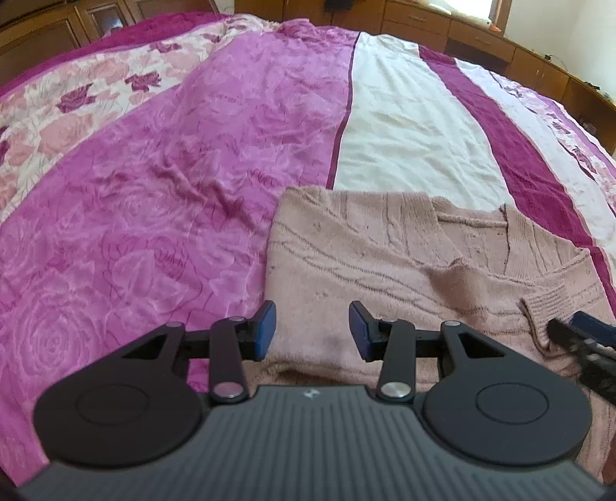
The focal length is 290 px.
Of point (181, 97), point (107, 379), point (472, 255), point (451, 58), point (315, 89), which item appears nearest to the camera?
point (107, 379)

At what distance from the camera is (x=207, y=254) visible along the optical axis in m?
0.244

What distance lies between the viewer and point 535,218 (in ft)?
1.144

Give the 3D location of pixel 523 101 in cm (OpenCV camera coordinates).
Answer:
(86.3, -55.4, 83.4)

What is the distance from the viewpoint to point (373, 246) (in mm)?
267

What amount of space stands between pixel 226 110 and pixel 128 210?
22.5 centimetres

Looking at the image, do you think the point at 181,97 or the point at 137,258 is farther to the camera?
the point at 181,97

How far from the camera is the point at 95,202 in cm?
27.0

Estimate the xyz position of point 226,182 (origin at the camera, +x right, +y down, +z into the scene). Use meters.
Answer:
(-0.093, -0.059, 0.299)

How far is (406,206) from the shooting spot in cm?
30.8

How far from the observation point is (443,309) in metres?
0.223

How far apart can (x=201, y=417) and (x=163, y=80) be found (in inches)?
26.51

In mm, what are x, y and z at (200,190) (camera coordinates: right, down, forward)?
(-124, -52, 297)

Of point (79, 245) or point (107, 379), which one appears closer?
point (107, 379)

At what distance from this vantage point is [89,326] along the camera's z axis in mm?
174

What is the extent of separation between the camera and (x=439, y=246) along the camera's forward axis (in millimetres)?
279

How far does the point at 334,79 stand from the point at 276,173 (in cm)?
37.9

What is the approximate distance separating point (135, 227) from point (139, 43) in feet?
2.319

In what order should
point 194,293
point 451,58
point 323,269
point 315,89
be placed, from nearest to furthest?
point 194,293 → point 323,269 → point 315,89 → point 451,58

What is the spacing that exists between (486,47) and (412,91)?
1.970 m

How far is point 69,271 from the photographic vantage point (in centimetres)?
20.3

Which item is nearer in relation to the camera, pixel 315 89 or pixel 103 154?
pixel 103 154

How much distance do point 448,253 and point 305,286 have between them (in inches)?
6.22
